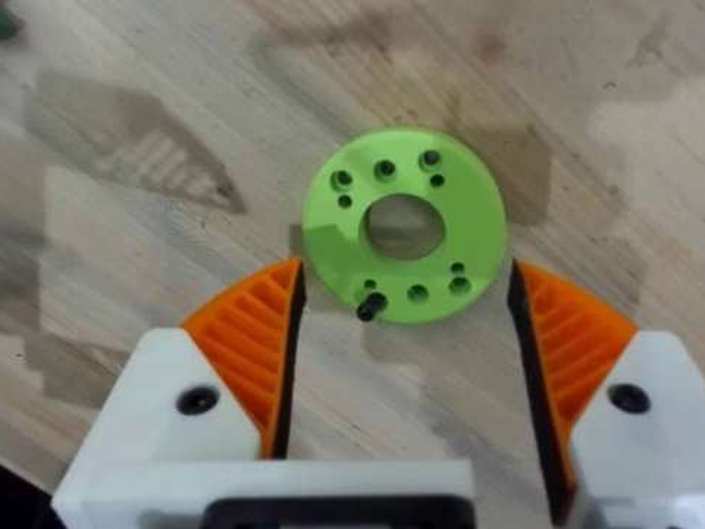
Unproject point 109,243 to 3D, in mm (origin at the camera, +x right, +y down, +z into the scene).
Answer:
(-121, -11, 282)

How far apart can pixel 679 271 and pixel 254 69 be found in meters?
0.215

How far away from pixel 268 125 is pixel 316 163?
0.027 meters

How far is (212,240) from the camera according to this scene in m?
0.272

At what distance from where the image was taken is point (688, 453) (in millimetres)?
105

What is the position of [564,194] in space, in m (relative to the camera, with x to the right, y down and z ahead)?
(0.096, -0.032, 0.236)

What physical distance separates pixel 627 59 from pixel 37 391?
353mm

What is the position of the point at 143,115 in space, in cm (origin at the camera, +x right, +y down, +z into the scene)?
(-9.5, -6.8, 25.4)

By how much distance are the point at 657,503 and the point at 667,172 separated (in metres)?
0.174

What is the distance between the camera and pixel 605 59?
8.37 inches

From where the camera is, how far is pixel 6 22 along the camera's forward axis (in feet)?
0.806

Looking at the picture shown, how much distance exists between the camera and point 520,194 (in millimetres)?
239

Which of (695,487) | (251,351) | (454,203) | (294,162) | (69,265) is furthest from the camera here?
(69,265)

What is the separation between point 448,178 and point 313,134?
65 mm

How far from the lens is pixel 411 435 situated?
30.1 centimetres

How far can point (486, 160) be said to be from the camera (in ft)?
0.773

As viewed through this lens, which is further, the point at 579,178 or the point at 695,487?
the point at 579,178

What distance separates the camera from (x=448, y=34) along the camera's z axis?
0.219 meters

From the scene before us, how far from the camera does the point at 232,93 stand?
24.3cm

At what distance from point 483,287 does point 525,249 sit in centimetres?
2.9

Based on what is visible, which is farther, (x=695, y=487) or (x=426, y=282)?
(x=426, y=282)

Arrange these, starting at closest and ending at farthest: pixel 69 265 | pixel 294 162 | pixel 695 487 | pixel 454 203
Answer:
pixel 695 487 < pixel 454 203 < pixel 294 162 < pixel 69 265

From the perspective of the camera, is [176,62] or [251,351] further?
[176,62]
